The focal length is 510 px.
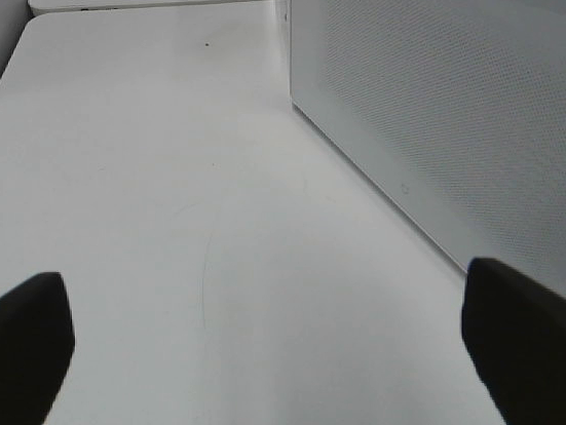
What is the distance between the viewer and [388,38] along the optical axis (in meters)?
0.369

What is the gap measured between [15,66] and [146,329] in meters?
0.428

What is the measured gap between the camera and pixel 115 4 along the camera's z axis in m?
0.716

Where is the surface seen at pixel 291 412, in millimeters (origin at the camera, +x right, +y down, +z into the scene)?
(5, 135, 351)

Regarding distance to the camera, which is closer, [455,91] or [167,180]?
[455,91]

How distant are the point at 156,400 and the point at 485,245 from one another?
0.843 ft

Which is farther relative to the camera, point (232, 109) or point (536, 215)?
point (232, 109)

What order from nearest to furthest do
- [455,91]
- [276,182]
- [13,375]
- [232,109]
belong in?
[13,375] < [455,91] < [276,182] < [232,109]

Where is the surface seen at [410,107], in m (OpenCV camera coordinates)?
(0.095, -0.079, 0.380)

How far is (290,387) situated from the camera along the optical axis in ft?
1.188

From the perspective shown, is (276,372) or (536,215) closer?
(536,215)

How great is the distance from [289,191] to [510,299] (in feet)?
1.243

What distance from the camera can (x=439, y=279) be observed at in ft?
1.358

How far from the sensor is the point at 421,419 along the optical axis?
347 millimetres

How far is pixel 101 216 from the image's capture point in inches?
18.35

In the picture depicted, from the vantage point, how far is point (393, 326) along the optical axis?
15.33 inches

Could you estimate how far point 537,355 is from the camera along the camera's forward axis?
3.80 inches

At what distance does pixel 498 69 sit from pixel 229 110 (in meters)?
0.322

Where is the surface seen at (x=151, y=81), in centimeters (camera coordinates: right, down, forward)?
(-15.7, -15.6, 59.6)

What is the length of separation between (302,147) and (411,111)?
0.511 ft

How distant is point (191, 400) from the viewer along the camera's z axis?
0.358 metres

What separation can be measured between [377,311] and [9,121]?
1.468 ft

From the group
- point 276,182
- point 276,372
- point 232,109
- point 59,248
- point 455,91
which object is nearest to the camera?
point 455,91
